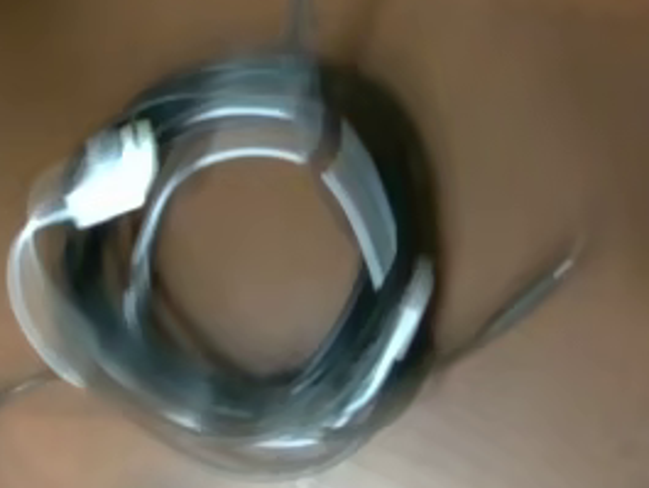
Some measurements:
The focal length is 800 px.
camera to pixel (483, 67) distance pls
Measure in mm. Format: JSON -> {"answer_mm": 279}
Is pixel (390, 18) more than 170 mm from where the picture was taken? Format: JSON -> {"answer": true}
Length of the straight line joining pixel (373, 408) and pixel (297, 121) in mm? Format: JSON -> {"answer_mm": 108}
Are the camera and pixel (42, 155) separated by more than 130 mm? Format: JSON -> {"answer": true}
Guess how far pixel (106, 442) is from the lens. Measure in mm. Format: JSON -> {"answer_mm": 307}
